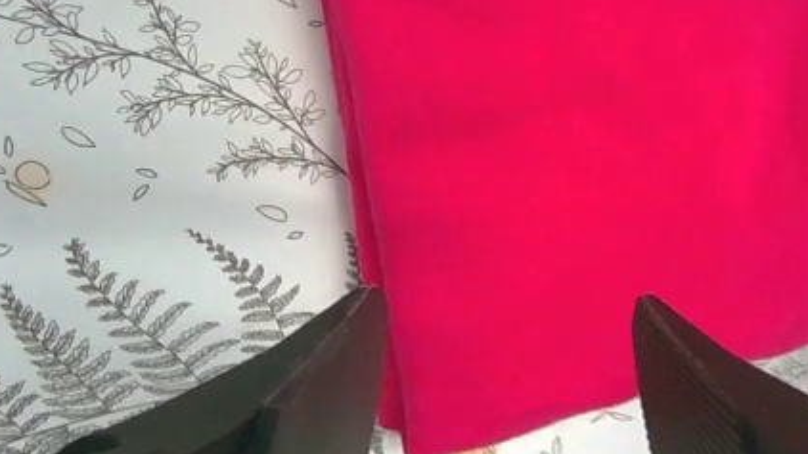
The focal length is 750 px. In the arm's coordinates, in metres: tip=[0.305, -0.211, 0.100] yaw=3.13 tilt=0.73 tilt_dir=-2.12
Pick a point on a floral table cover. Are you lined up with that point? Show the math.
Floral table cover: at (131, 217)
Spot straight below the gripper: (408, 229)
Error right in the picture ≈ -0.069 m
Error up in the picture ≈ 0.004 m
Picture right, in the arm's axes = (cos(yaw), sin(yaw)) = (cos(3.13), sin(3.13)) = (-1.000, 0.012)
Picture up, in the arm's axes = (-sin(yaw), cos(yaw)) = (-0.012, -1.000)
Move = error right · picture right + error up · picture up = -0.069 · (-1.000, 0.012) + 0.004 · (-0.012, -1.000) = (0.069, -0.005) m
Target = tip + move = (0.305, -0.211) + (0.069, -0.005) = (0.374, -0.216) m
Length of the move = √(0.069² + (-0.005)²) = 0.069 m
Lined up (within 0.02 m)? 0.069 ≥ 0.02, so no
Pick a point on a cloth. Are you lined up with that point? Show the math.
Cloth: at (659, 41)
Spot straight below the gripper: (408, 229)
Error right in the picture ≈ 0.072 m
Error up in the picture ≈ 0.049 m
Picture right, in the arm's axes = (cos(yaw), sin(yaw)) = (cos(3.13), sin(3.13)) = (-1.000, 0.012)
Picture up, in the arm's axes = (-sin(yaw), cos(yaw)) = (-0.012, -1.000)
Move = error right · picture right + error up · picture up = 0.072 · (-1.000, 0.012) + 0.049 · (-0.012, -1.000) = (-0.073, -0.048) m
Target = tip + move = (0.305, -0.211) + (-0.073, -0.048) = (0.232, -0.259) m
Length of the move = √((-0.073)² + (-0.048)²) = 0.087 m
Lined up (within 0.02 m)? 0.087 ≥ 0.02, so no
